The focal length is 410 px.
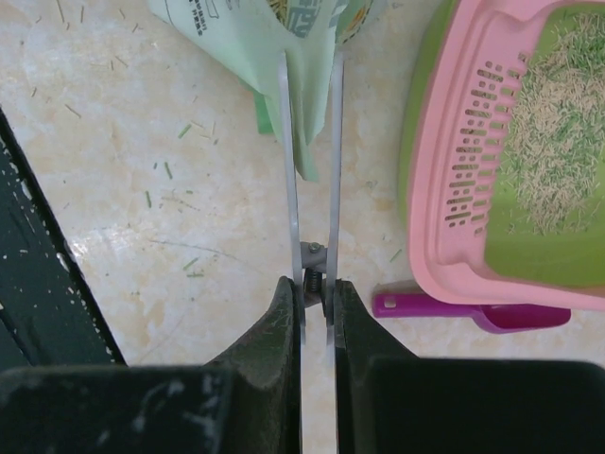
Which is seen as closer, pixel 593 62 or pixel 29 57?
pixel 29 57

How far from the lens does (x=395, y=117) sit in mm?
370

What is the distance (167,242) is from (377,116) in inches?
8.55

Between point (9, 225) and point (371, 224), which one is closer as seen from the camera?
point (9, 225)

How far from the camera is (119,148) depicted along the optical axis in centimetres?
33.4

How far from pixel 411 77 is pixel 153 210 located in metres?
0.253

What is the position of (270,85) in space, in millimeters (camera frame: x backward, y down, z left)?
(-205, -70, 15)

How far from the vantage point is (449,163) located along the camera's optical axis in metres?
0.286

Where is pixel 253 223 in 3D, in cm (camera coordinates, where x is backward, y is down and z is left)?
(-37.8, -0.3, 4.3)

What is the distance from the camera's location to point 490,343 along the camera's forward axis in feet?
1.642

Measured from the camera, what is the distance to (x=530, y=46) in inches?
10.73

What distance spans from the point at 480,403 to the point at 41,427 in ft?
0.112

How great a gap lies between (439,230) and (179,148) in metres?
0.218

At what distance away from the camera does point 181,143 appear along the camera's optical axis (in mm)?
342

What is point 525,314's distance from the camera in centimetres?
42.5

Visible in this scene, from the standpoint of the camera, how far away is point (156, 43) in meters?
0.313

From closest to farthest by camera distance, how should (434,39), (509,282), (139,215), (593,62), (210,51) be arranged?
(210,51) → (434,39) → (509,282) → (139,215) → (593,62)
